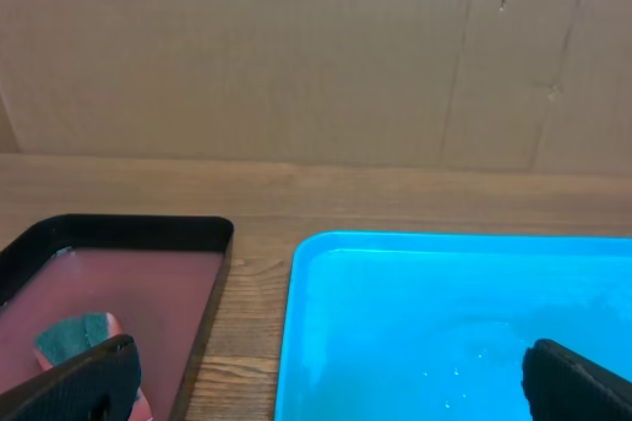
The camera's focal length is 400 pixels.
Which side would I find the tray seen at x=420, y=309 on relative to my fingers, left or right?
Right
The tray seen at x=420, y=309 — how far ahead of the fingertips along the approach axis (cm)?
About 20.3 centimeters
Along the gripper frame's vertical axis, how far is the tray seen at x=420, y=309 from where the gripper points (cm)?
15.1 centimeters down
